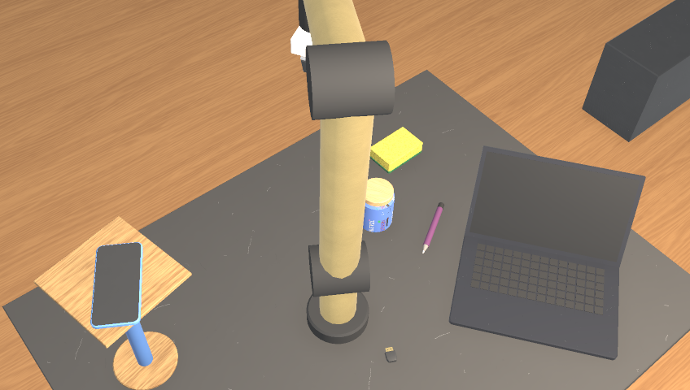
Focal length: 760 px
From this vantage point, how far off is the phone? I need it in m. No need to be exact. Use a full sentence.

The z-distance from the camera to the phone is 1.2 meters.

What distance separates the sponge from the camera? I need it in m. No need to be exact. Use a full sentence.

Relative to the camera, the sponge sits at a depth of 1.7 meters.

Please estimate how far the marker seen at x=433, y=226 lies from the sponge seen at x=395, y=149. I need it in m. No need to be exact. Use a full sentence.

The sponge seen at x=395, y=149 lies at a distance from the marker seen at x=433, y=226 of about 0.2 meters.

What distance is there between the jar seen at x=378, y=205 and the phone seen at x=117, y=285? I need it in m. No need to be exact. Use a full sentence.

Measured point to point, the jar seen at x=378, y=205 and the phone seen at x=117, y=285 are 0.6 meters apart.

